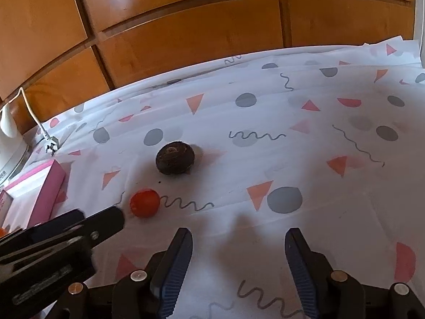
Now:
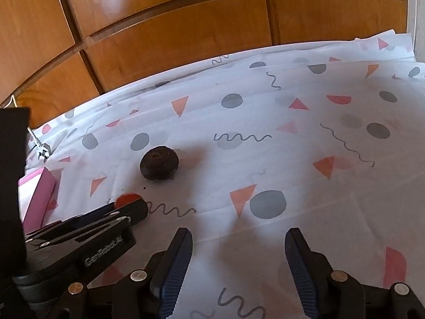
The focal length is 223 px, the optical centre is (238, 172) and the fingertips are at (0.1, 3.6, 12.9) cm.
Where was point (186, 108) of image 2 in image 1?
[200, 106]
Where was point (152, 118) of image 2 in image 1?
[165, 114]
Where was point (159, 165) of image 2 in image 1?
[175, 160]
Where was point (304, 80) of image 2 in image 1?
[316, 83]
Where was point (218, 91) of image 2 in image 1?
[232, 90]
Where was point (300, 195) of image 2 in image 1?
[315, 191]
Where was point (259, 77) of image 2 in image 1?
[272, 77]
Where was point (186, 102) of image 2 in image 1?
[201, 99]
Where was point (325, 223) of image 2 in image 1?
[340, 218]
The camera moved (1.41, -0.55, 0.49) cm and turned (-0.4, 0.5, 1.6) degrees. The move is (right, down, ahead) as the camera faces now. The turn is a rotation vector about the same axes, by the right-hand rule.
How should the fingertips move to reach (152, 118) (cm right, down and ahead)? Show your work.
Match in image 1: (165, 114)
Lens distortion: too large to triangulate
Depth ≈ 29.7 cm
Right of the camera ≈ -12.3 cm
Down from the camera ≈ -7.8 cm
From the fingertips = (right, down, depth) − fingertips = (-12.3, -7.8, 29.7) − (0.1, 3.6, 12.9) = (-12.4, -11.4, 16.8) cm
Would the fingertips close on that exact spot? no
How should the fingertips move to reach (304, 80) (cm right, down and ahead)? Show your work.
Match in image 1: (316, 83)
Lens distortion: too large to triangulate
Depth ≈ 28.9 cm
Right of the camera ≈ 9.4 cm
Down from the camera ≈ -13.1 cm
From the fingertips = (right, down, depth) − fingertips = (9.4, -13.1, 28.9) − (0.1, 3.6, 12.9) = (9.3, -16.7, 16.0) cm
Would the fingertips close on that exact spot? no
